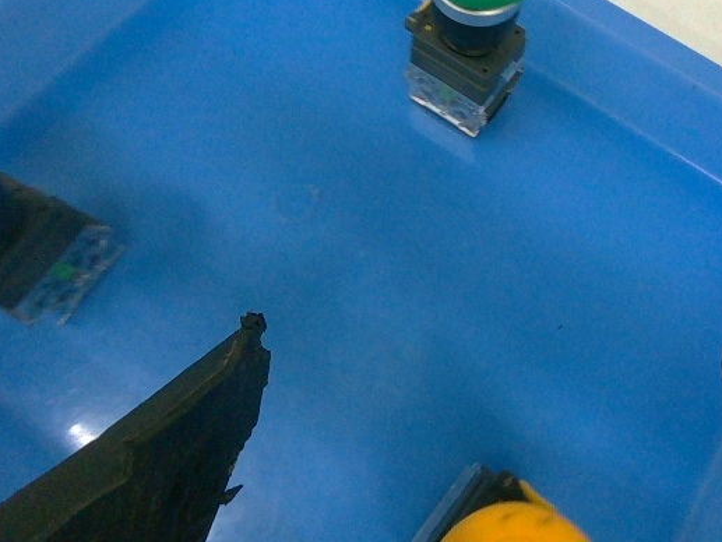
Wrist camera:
### How far away from the fingertips is the tray (inches)?
4.1 in

### I need the offset from my fingertips to the yellow cap along my own left/right, up/down and forward/back axes. (Unit: inches)
right 0.2 in, down 2.1 in, forward 0.0 in

